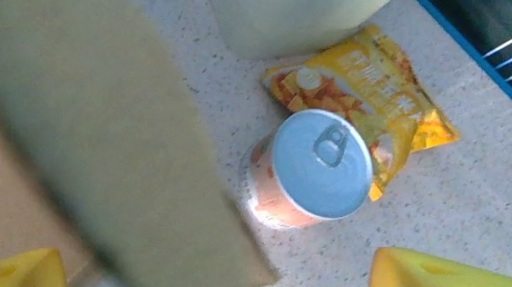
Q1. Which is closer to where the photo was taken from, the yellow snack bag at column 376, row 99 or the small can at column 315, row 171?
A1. small can

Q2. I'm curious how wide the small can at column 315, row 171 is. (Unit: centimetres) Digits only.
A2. 8.8

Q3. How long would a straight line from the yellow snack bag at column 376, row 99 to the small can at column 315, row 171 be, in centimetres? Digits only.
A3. 11.2

